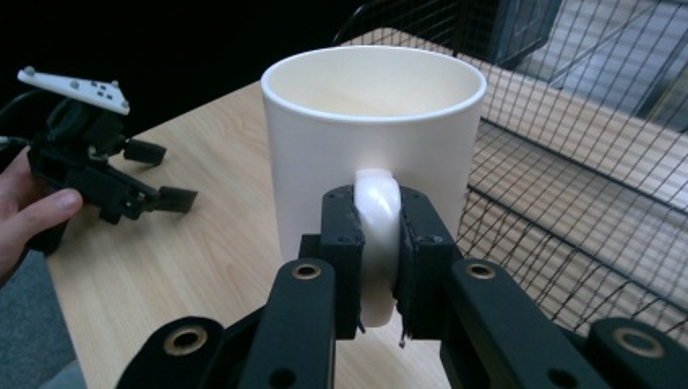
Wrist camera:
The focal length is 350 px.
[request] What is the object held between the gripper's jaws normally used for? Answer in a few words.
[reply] Drinking hot beverages
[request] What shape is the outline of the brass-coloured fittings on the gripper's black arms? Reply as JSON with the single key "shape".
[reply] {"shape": "round"}
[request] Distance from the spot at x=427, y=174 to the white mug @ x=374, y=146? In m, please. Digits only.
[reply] 0.019
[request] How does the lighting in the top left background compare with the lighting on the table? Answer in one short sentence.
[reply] The top left background is very dark, while the table is well lit.
